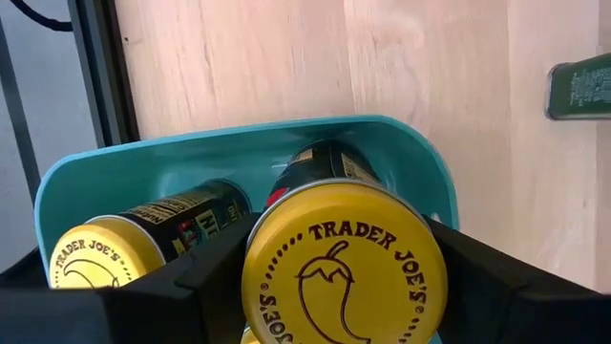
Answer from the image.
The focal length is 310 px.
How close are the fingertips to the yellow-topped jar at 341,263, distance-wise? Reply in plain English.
I'd put it at 4.2cm.
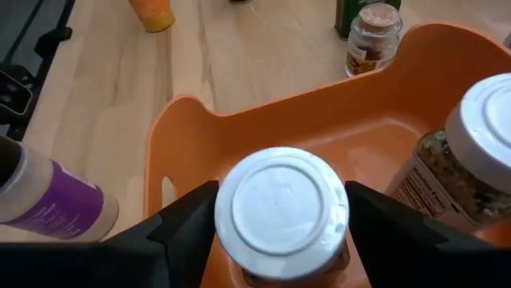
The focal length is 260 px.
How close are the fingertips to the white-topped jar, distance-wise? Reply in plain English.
I'd put it at 3.0cm.
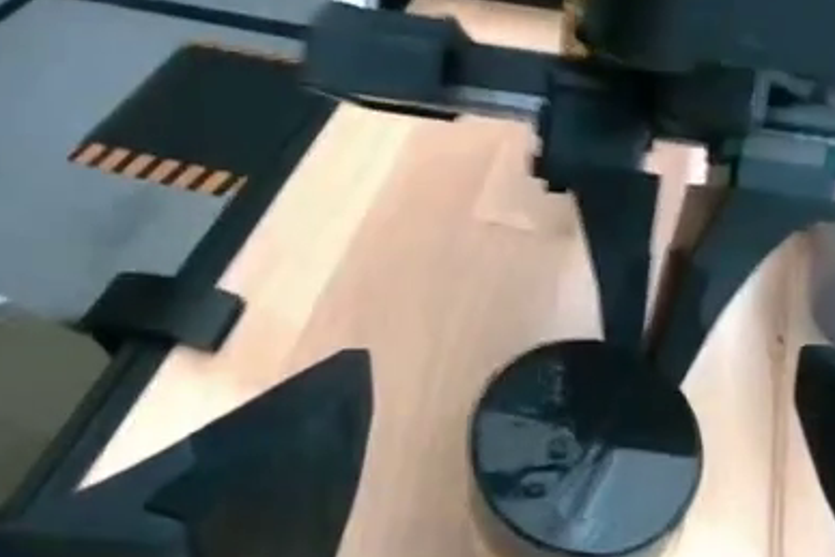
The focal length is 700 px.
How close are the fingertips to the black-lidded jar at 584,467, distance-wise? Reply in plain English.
I'd put it at 2.7cm.
